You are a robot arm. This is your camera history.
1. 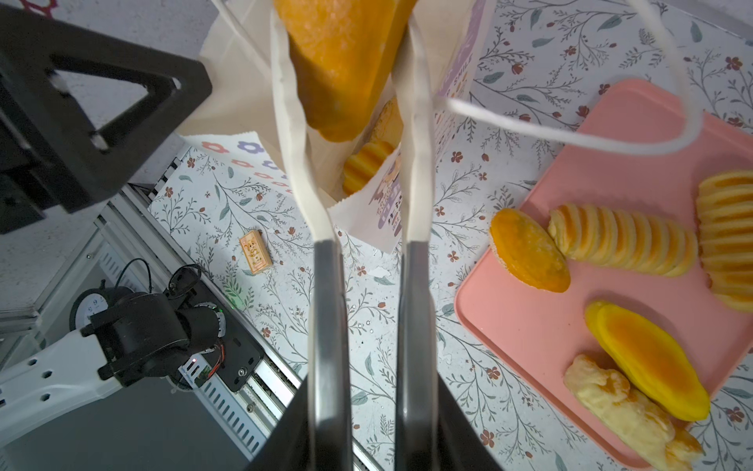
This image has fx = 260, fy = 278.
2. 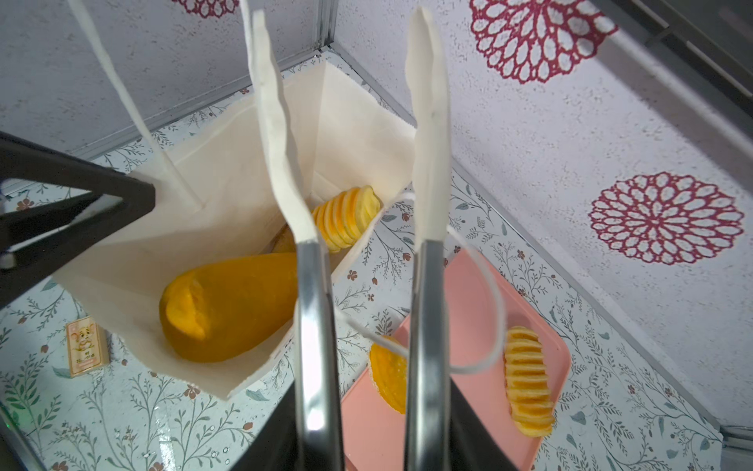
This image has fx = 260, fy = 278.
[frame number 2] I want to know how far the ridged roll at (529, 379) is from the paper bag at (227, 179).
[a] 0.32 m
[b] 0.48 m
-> [b] 0.48 m
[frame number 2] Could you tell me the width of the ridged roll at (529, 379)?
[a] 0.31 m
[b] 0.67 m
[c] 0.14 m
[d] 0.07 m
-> [d] 0.07 m
